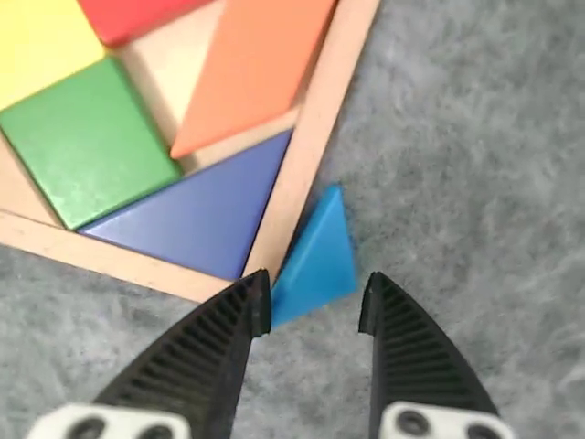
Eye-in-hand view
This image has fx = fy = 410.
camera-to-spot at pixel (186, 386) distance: 3.3 inches
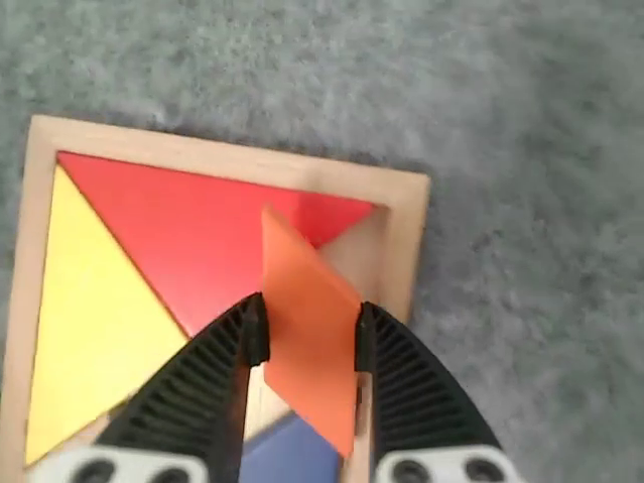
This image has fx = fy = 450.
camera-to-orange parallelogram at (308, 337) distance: 4.9 inches
